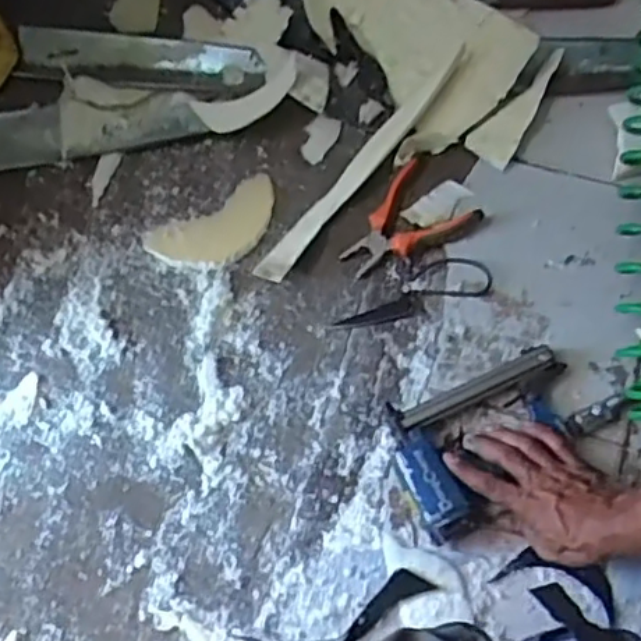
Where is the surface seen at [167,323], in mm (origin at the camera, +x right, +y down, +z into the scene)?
(-167, 4, 880)

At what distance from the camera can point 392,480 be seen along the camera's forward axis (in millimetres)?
819

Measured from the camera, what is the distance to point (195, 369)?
0.86 meters

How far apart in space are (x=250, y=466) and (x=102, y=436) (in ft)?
0.51

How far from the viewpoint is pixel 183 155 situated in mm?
946

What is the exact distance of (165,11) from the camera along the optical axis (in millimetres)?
999

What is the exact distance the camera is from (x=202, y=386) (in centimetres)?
85.7

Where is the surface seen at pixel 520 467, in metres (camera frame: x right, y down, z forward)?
(0.188, 0.138, 0.764)

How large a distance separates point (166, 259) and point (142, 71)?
242mm

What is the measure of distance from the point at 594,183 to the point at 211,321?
47.2 cm

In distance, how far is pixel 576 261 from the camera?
91.1cm

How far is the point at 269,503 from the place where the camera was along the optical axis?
0.82 metres

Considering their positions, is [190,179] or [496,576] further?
[190,179]

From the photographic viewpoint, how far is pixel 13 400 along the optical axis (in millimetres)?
847

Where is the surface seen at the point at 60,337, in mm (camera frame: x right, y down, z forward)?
(-283, 19, 872)

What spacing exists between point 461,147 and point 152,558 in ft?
1.89

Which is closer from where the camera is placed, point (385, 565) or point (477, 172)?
point (385, 565)

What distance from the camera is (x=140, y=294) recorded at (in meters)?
0.89

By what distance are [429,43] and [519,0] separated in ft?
0.65

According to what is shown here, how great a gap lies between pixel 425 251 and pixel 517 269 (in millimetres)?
104
